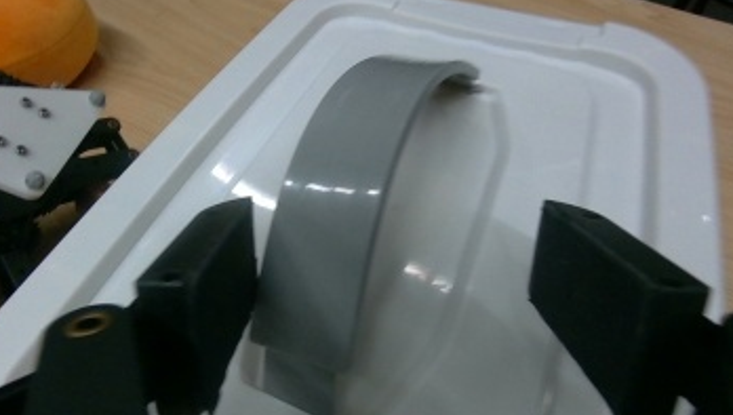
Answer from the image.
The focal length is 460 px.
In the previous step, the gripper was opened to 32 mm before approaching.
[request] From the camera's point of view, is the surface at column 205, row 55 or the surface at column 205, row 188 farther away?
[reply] It would be the surface at column 205, row 55.
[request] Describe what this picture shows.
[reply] A curved grey strip arches over a glossy white plastic lid on a wooden surface, with black gripper jaws on either side and part of an orange object in the top left corner.
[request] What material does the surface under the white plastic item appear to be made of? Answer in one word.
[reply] Wood
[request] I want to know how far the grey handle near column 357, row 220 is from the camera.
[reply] Somewhere near 9.8 cm.
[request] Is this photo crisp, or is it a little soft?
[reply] It is a little soft and blurry, with bright glare reflecting off the shiny surfaces.
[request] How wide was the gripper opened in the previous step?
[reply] 32 mm
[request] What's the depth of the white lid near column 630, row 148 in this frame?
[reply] Its depth is about 15.6 cm.
